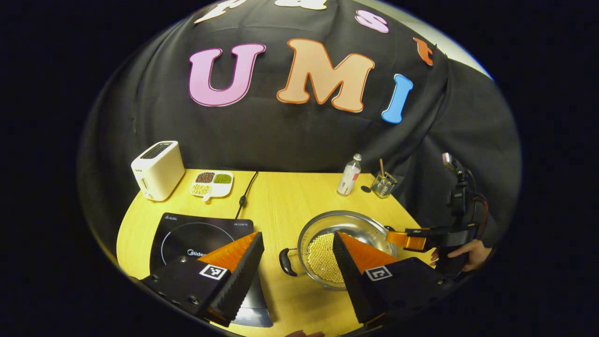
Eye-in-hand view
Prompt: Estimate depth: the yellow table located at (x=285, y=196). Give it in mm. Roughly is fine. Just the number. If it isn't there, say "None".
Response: 508

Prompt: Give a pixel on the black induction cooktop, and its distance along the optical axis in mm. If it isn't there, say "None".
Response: (x=192, y=234), 251 mm

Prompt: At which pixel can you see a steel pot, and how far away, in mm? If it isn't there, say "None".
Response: (x=327, y=234), 363 mm

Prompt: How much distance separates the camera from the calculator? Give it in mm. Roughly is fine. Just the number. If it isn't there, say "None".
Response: None

